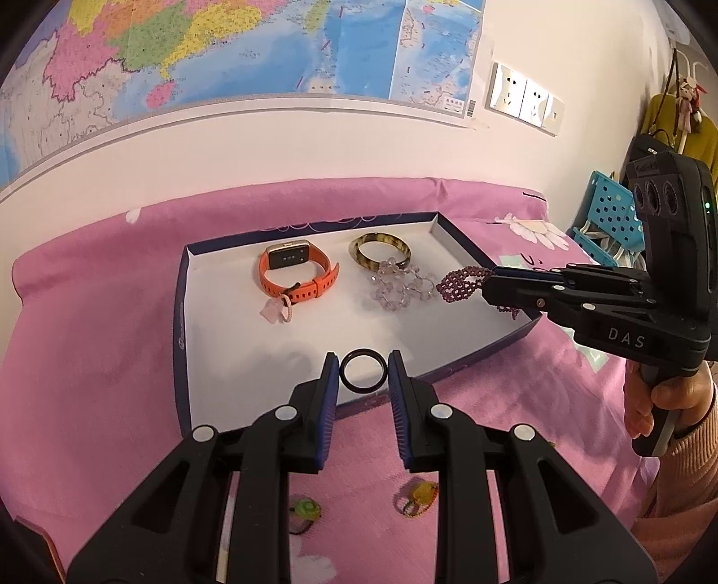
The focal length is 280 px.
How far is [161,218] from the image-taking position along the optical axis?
255 mm

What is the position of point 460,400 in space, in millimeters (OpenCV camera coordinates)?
(73, 82, 185)

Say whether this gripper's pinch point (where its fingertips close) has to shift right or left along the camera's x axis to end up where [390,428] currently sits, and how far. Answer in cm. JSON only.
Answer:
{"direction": "right", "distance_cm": 1.9}

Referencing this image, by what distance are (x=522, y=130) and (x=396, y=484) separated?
574 mm

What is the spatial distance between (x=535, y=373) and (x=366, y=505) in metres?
0.183

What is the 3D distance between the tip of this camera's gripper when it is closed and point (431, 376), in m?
0.066

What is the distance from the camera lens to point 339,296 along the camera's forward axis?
0.244m

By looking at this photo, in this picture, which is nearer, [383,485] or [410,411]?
[410,411]

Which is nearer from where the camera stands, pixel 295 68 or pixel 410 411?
pixel 410 411

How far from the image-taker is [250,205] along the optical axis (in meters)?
0.300

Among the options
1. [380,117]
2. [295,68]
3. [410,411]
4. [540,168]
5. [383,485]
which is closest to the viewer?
[410,411]

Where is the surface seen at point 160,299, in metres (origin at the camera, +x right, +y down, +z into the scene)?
(-0.192, 0.010, 0.212)

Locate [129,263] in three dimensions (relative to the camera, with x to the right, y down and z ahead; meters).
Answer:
(-0.280, -0.032, 0.245)

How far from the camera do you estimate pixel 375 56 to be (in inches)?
9.65

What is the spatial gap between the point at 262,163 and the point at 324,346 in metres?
0.232

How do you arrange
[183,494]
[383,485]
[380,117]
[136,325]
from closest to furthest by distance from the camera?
[183,494]
[383,485]
[136,325]
[380,117]

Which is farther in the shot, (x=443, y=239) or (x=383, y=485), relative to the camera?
(x=443, y=239)

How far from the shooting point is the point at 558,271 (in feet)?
0.496

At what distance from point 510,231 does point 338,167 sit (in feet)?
0.963

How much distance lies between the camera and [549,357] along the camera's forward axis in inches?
8.72

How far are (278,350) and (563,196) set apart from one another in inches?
31.93

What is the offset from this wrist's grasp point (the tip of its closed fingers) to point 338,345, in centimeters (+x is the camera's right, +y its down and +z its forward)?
(-1.8, 0.7, 7.7)

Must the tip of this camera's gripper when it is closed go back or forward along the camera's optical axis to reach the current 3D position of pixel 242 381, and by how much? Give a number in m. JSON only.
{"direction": "forward", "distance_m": 0.041}

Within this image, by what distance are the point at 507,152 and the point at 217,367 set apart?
55.2 centimetres

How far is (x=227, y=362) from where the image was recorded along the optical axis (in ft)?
0.588

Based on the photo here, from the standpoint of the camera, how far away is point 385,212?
382 millimetres

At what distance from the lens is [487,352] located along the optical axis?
0.199 meters
